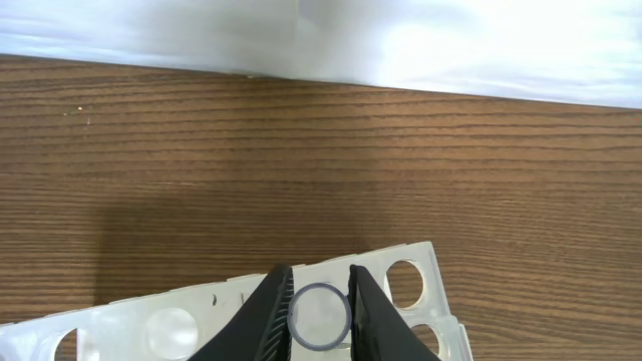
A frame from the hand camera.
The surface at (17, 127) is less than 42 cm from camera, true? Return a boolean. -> True
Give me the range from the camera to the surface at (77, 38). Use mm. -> 223
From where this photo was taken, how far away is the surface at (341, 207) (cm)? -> 23
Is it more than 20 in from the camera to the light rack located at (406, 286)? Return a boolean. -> False
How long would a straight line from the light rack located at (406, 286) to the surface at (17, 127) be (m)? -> 0.28
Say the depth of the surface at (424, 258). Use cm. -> 13
